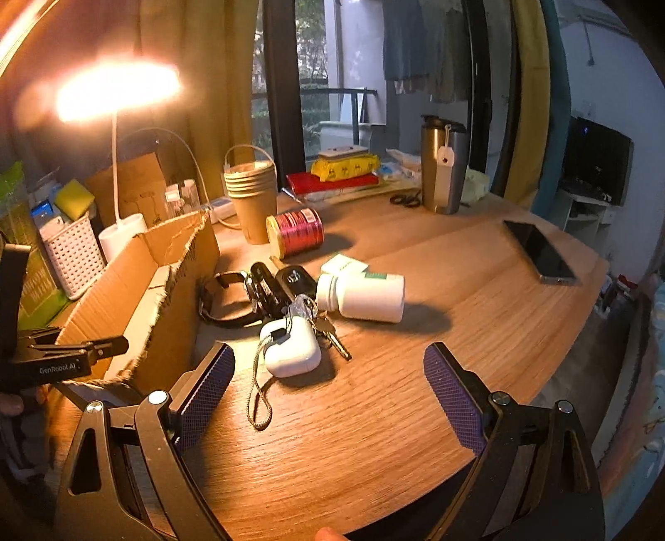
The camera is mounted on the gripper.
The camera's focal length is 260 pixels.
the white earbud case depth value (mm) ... 185
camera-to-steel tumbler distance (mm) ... 348
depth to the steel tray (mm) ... Not in this picture.
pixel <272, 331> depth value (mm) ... 194
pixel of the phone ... <540, 252>
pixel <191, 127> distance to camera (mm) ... 401
